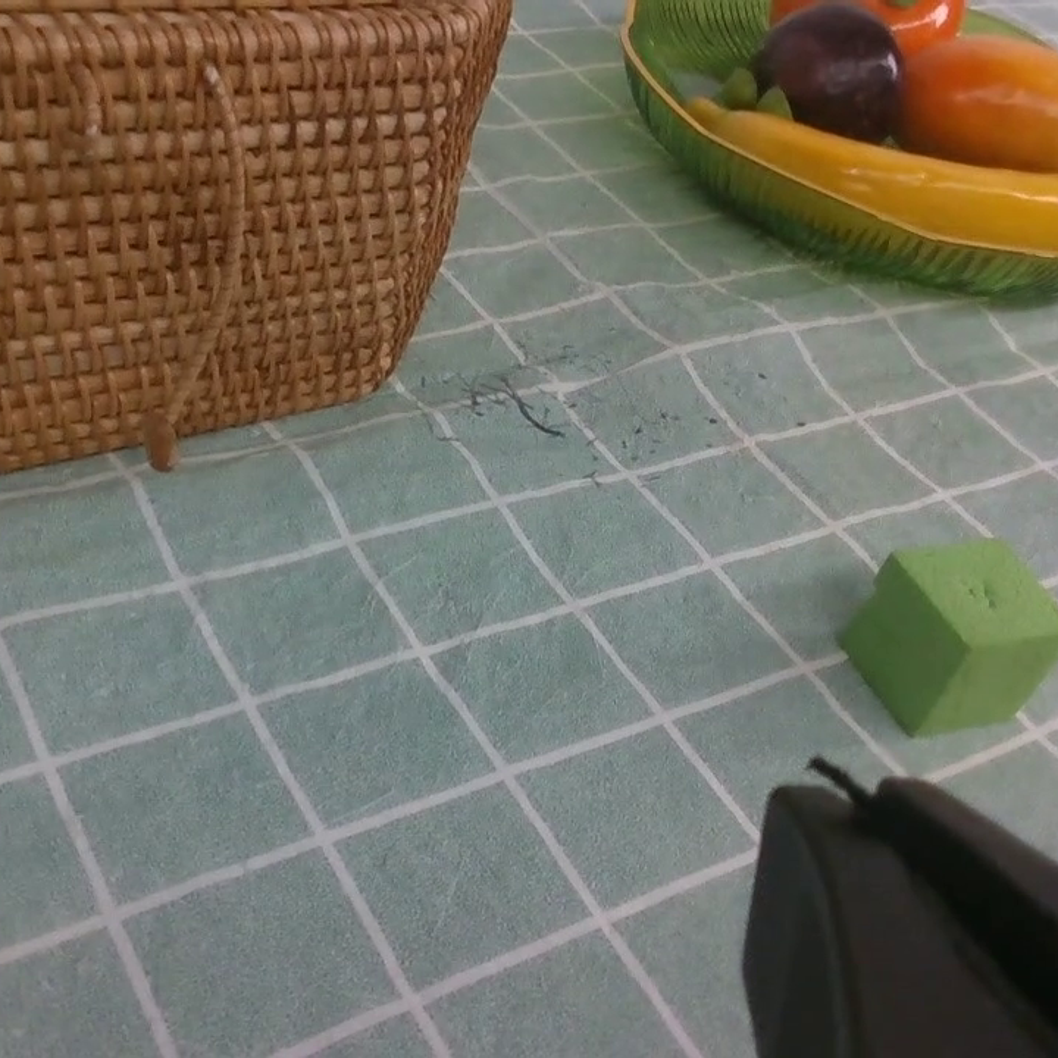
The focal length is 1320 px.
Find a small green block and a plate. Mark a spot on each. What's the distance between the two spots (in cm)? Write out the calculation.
Small green block: pixel (960, 634), depth ≈ 33.2 cm
Plate: pixel (679, 53), depth ≈ 62.6 cm
Difference in the image plane ≈ 25.4 cm
Depth difference = 62.6 − 33.2 = 29.4 cm
Distance = √(difference in the image plane² + depth difference²) = √(25.4² + 29.4²) = 38.9 cm
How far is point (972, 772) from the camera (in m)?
0.35
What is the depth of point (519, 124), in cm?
59.7
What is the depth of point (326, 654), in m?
0.34
